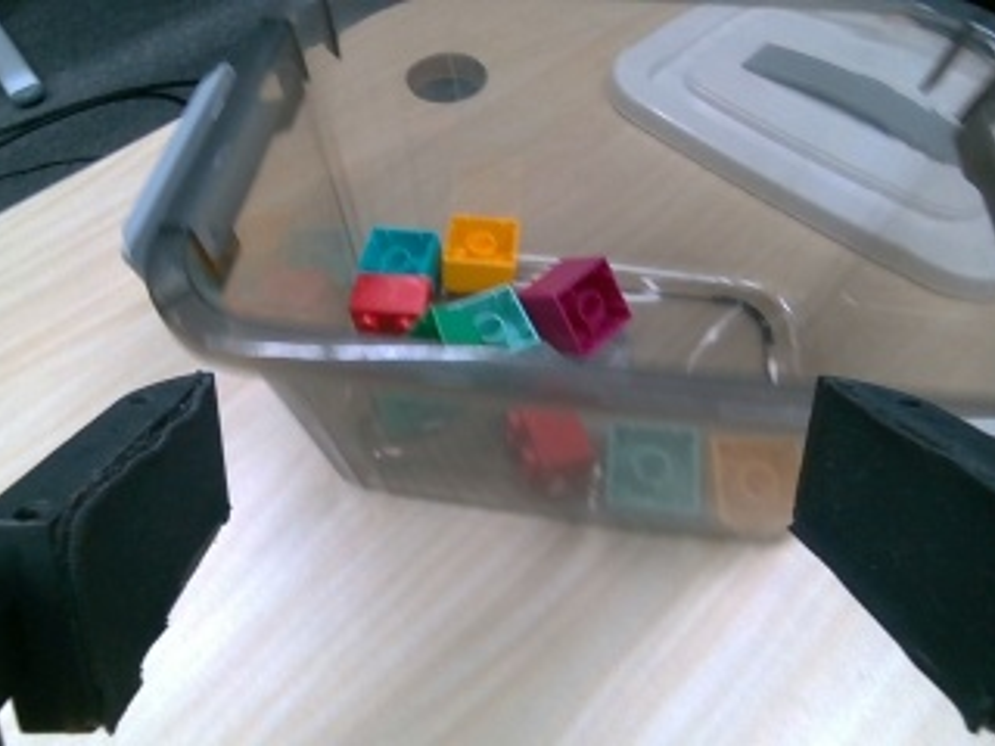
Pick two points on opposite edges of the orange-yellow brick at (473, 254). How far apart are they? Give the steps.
Physical size: about 3.3 cm
Edge pixels: (443, 254), (517, 254)
Apparent size = 517 - 443 = 74 px
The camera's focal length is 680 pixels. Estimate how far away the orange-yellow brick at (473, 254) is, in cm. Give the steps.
Distance = focal length * physical size / apparent size = 680 * 3.3 / 74 = 30.3 cm
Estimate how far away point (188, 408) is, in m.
0.09
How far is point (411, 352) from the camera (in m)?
0.15
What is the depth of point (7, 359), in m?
0.31
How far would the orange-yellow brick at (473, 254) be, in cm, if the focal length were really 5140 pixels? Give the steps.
Distance = focal length * physical size / apparent size = 5140 * 3.3 / 74 = 229.2 cm
